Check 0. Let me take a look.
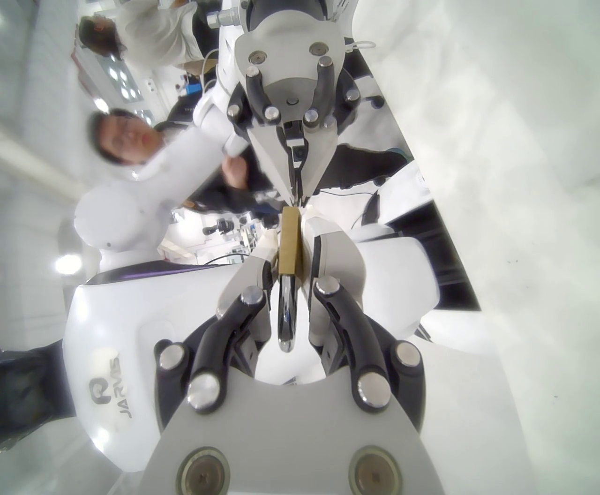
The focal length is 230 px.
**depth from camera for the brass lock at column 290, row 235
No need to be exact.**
11cm

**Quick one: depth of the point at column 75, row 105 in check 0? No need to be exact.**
339cm

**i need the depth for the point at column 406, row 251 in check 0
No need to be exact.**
41cm

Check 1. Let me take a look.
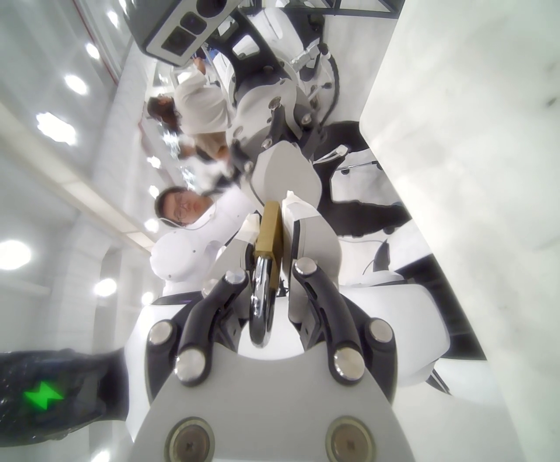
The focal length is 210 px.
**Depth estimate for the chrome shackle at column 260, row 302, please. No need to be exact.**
9cm

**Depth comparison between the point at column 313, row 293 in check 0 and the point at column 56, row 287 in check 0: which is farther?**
the point at column 56, row 287 in check 0

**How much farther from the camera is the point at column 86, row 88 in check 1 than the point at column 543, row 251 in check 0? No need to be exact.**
334cm

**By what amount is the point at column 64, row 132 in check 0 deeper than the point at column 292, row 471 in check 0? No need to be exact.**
326cm

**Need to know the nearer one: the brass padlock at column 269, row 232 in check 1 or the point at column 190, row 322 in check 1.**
the point at column 190, row 322 in check 1

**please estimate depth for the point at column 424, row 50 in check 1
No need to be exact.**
30cm

